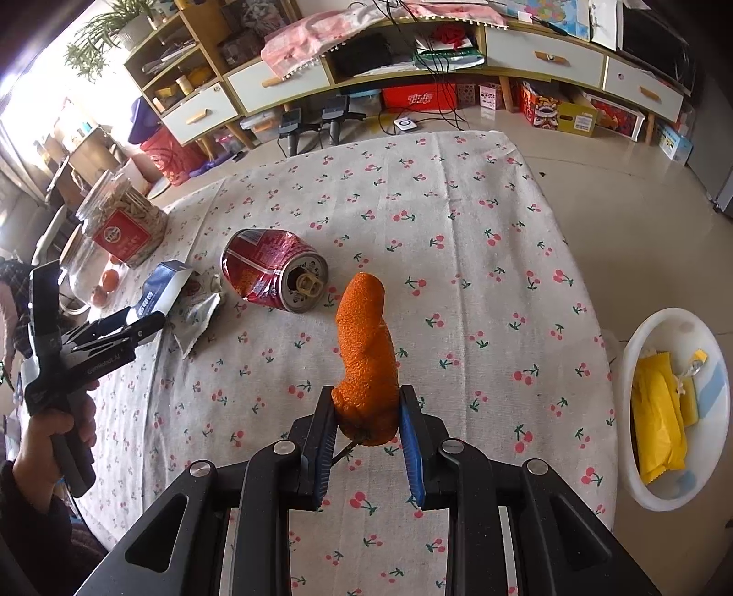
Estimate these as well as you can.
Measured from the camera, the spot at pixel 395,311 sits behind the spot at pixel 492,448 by 52 millimetres.
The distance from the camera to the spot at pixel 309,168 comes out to 299 millimetres.
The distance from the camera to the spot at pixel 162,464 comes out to 196 millimetres.
